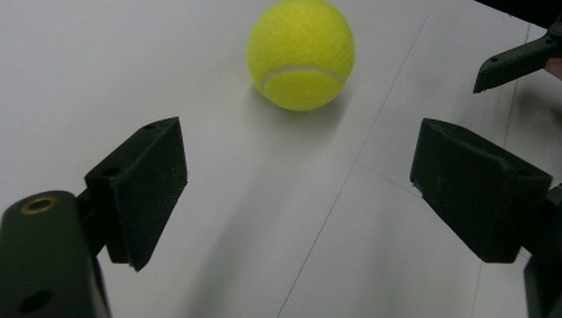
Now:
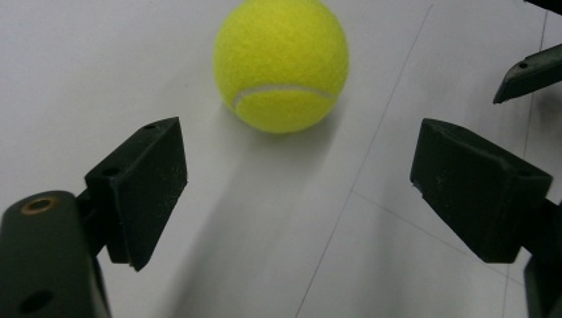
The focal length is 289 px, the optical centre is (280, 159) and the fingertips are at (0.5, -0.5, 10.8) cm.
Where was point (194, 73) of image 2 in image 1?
[226, 65]
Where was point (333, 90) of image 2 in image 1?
[342, 73]
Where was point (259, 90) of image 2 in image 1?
[284, 71]
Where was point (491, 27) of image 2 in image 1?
[479, 35]
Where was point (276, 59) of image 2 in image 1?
[299, 46]
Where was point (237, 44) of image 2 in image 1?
[269, 35]
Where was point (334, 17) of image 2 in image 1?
[343, 18]
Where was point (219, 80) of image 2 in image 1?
[252, 64]
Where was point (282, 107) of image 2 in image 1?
[302, 85]
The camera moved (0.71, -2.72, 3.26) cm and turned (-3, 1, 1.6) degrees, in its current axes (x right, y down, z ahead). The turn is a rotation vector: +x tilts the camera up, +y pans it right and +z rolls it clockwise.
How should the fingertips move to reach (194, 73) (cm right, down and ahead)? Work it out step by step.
Same point in image 1: (226, 65)
Lens distortion: small
With the camera's turn undone = (226, 65) rotated by (3, -1, -1.6) degrees = (217, 49)
Shift in y = 49 - 73 = -24 px
Pixels from centre = 49 - 159 = -110 px
Depth = (focal length * move down - pixels from centre * move ahead) / shift = (289 * (-2.72) - (-110) * 3.26) / (-24) = (-786.08 - (-358.6)) / (-24) = -427.48 / (-24) = 17.8 cm
Right of the camera = (x - centre x) * depth / focal length = (194 - 280) * 17.8 / 289 = -5.3 cm
Down from the camera = (y - centre y) * depth / focal length = (73 - 159) * 17.8 / 289 = -5.3 cm
From the fingertips = (right, down, depth) - fingertips = (-5.3, -5.3, 17.8) - (0.5, -0.5, 10.8) = (-5.8, -4.8, 7.0) cm
Is that point where the fingertips would close? no
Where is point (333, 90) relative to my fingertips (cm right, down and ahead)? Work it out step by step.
Same point in image 1: (342, 73)
Lens distortion: small
With the camera's turn undone = (342, 73) rotated by (3, -1, -1.6) degrees = (335, 55)
Shift in y = 55 - 90 = -35 px
Pixels from centre = 55 - 159 = -104 px
Depth = (focal length * move down - pixels from centre * move ahead) / shift = (289 * (-2.72) - (-104) * 3.26) / (-35) = (-786.08 - (-339.04)) / (-35) = -447.04 / (-35) = 12.8 cm
Right of the camera = (x - centre x) * depth / focal length = (333 - 280) * 12.8 / 289 = 2.3 cm
Down from the camera = (y - centre y) * depth / focal length = (90 - 159) * 12.8 / 289 = -3.1 cm
From the fingertips = (right, down, depth) - fingertips = (2.3, -3.1, 12.8) - (0.5, -0.5, 10.8) = (1.8, -2.6, 2.0) cm
Is that point where the fingertips would close? no
